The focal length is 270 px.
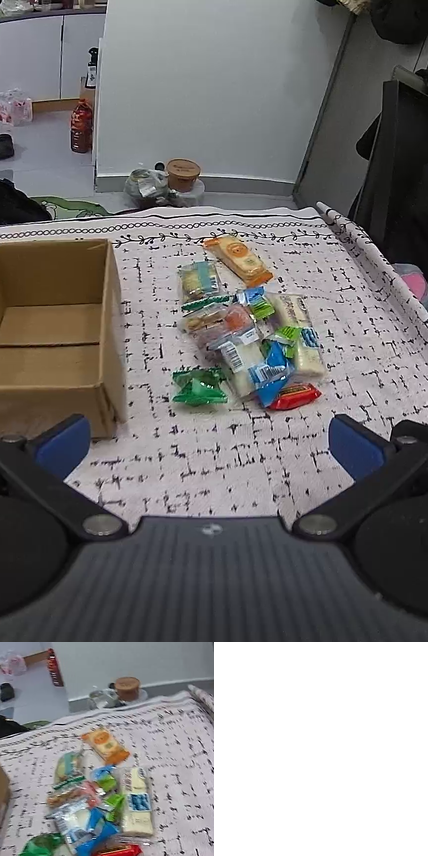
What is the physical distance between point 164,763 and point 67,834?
0.187 metres

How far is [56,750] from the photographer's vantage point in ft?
1.724

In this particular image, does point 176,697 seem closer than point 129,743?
No

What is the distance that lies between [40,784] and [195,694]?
1.196ft

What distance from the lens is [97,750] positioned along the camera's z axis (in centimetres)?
47.0

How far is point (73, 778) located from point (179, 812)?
0.176 meters

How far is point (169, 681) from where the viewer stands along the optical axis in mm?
1496

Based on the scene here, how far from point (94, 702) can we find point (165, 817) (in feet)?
3.555

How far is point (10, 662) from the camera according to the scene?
2.291 meters

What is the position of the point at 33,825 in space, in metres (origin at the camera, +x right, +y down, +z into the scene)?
(-0.110, 0.113, 0.388)

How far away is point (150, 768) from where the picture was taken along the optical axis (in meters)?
0.416

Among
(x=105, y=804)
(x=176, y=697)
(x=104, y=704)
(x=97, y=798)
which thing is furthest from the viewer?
(x=104, y=704)

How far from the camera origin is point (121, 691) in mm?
1359

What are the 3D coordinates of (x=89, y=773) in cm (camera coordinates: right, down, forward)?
(-2.8, 4.0, 44.9)

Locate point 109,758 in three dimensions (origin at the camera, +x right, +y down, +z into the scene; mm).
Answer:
(5, 16, 451)

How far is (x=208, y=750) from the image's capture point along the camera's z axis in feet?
1.382

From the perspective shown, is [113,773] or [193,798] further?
[113,773]

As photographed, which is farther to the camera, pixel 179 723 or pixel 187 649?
pixel 187 649

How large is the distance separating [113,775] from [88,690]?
1.174 m

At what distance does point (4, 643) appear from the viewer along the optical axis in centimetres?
236.1

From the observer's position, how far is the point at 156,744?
0.472 meters

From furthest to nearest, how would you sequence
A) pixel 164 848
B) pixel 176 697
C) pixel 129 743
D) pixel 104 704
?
pixel 104 704, pixel 176 697, pixel 129 743, pixel 164 848

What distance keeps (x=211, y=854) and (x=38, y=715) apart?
1.459 metres
